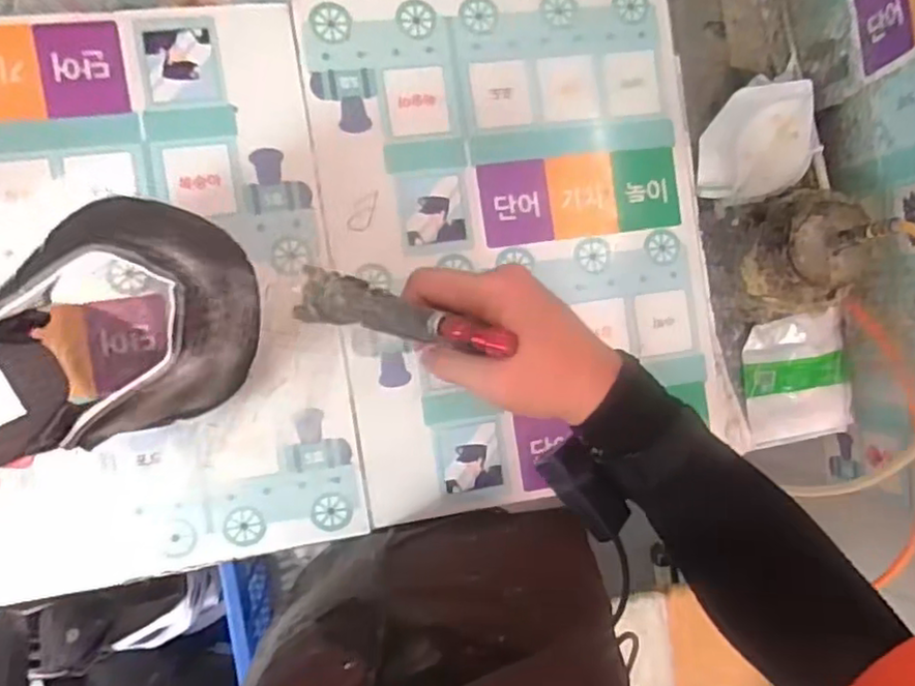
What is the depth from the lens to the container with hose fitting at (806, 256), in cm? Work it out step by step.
Edges: (738, 228), (894, 228)
Real size across the view ≈ 15.7 cm
Apparent size = 894 − 738 = 156 px
Focal length ≈ 680 px
Distance from the camera = focal length × real size ÷ apparent size = 680 × 15.7 ÷ 156 = 68.4 cm
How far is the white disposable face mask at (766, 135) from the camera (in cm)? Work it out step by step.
Edges: (757, 84), (757, 200)
Real size across the view ≈ 12.6 cm
Apparent size = 200 − 84 = 116 px
Distance from the camera = focal length × real size ÷ apparent size = 680 × 12.6 ÷ 116 = 73.9 cm
